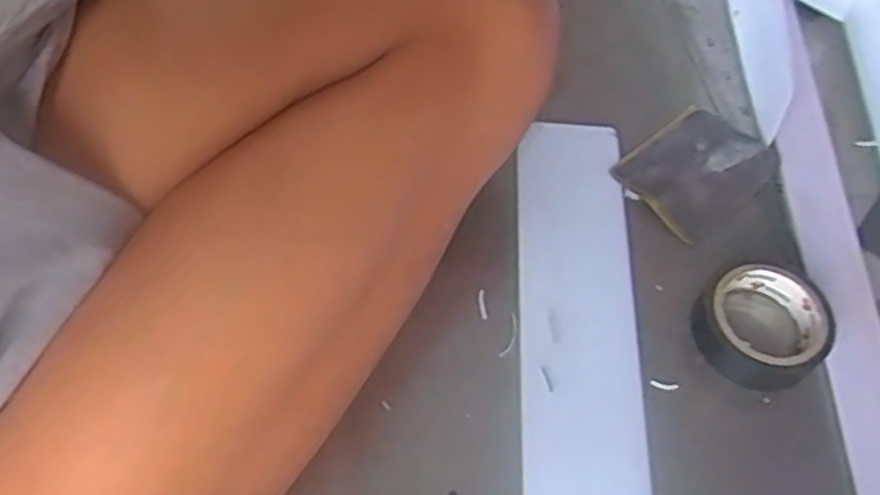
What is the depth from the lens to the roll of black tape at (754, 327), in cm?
34.9
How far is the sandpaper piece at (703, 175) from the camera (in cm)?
39.3
